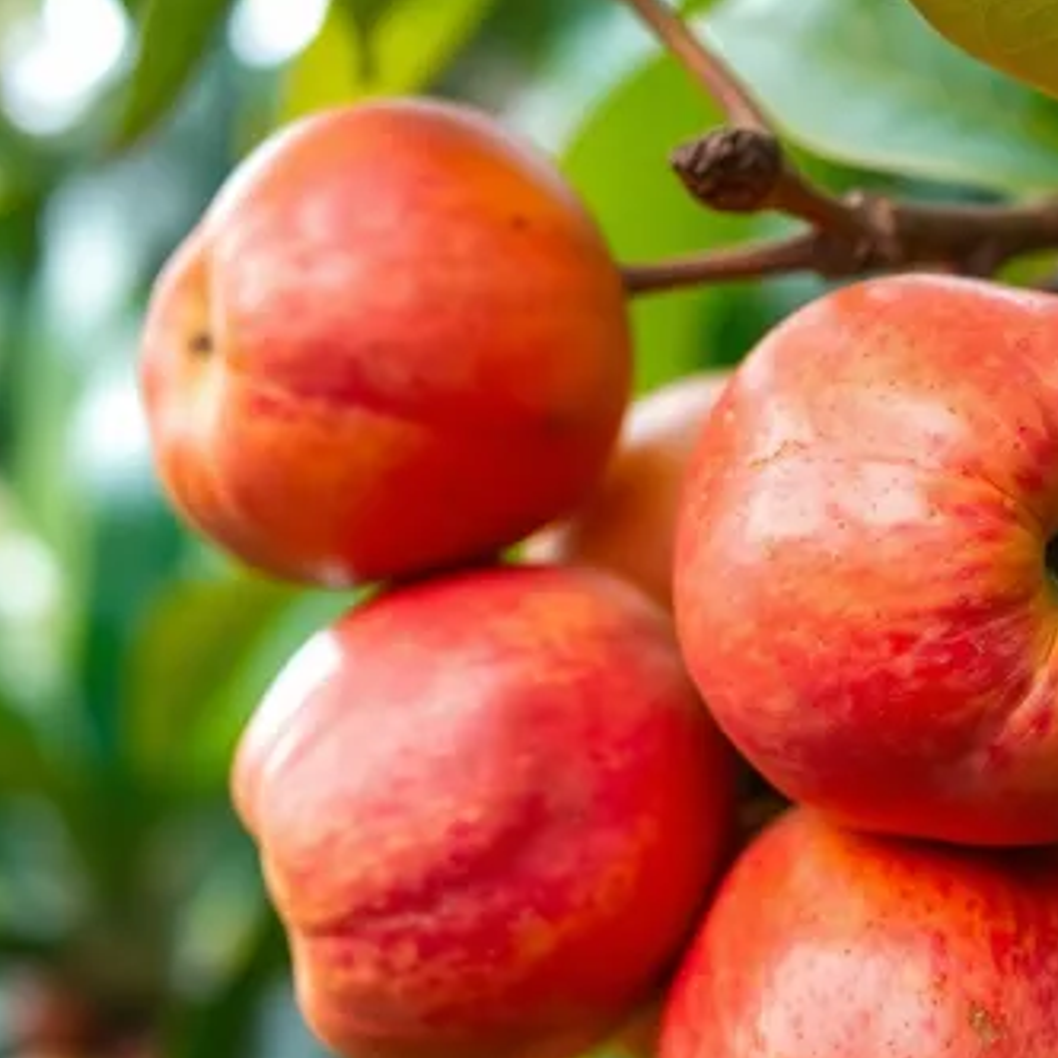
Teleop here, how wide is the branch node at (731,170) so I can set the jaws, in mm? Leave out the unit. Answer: 11
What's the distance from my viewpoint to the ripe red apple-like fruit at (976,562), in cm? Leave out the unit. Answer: 40.6
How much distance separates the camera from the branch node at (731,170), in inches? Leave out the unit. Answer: 17.1
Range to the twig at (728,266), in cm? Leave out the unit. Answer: 46.6
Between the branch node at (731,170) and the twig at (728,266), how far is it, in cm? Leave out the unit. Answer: 3.3
